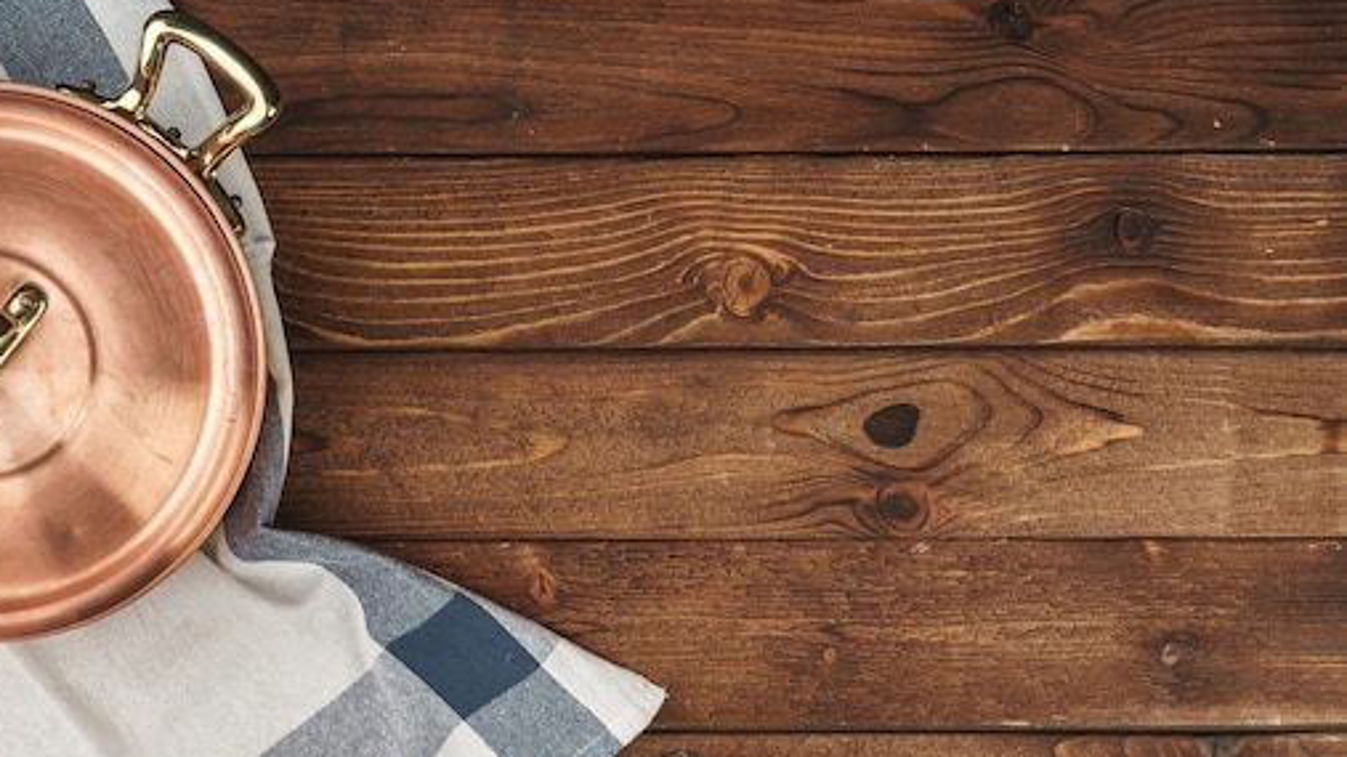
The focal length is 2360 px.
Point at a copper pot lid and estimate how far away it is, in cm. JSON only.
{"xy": [17, 296], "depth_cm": 90.7}
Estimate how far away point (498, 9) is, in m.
1.11
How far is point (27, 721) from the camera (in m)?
1.09
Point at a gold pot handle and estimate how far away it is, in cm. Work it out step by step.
Location: (221, 65)
Opposite edges: (142, 35), (259, 131)
Size in pixels = √((259 - 142)² + (131 - 35)²) = 151 px
Actual size ≈ 6.0 cm
Distance = focal length · actual size / size in pixels = 2360 · 6.0 / 151 = 93.8 cm
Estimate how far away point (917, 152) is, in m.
1.13
